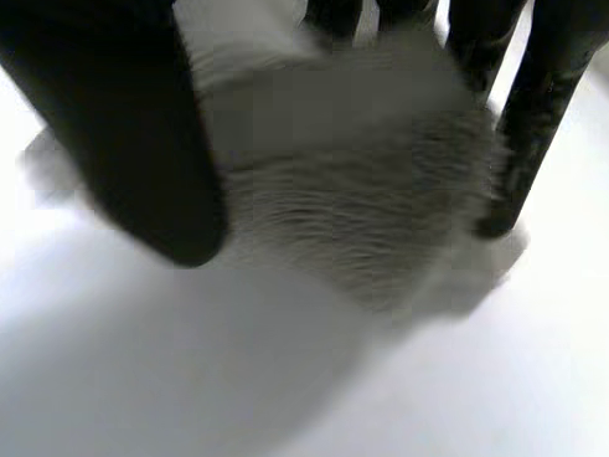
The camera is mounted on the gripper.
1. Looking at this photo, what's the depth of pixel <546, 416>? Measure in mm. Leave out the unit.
272
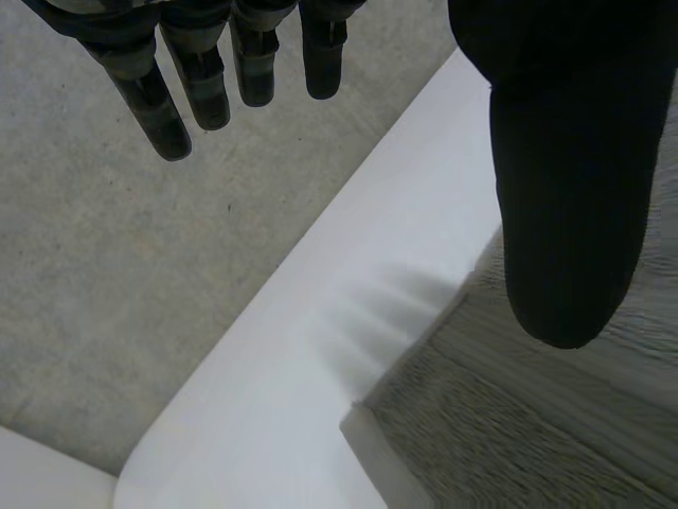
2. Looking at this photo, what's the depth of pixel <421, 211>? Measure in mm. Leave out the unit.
353
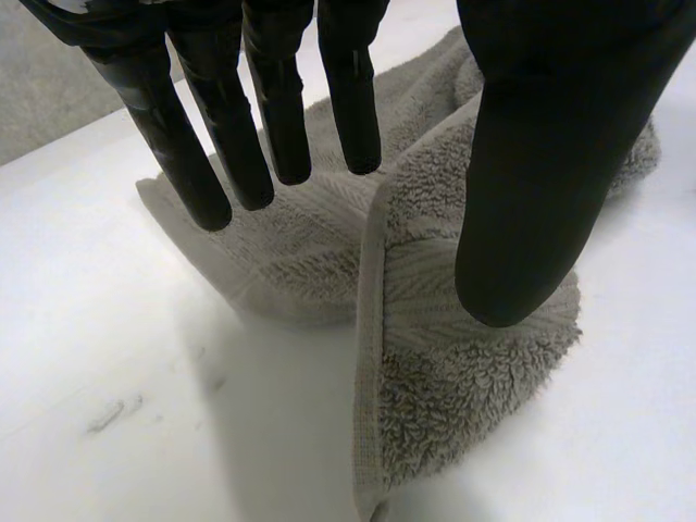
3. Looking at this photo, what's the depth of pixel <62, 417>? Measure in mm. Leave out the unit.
190
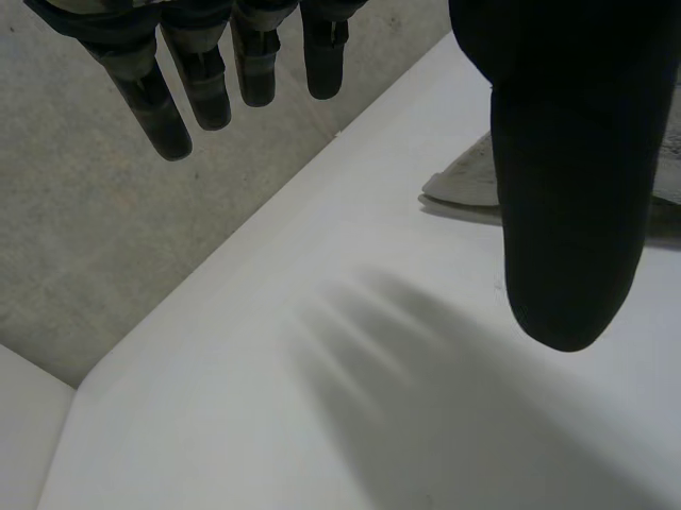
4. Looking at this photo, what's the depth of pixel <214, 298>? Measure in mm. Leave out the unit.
495
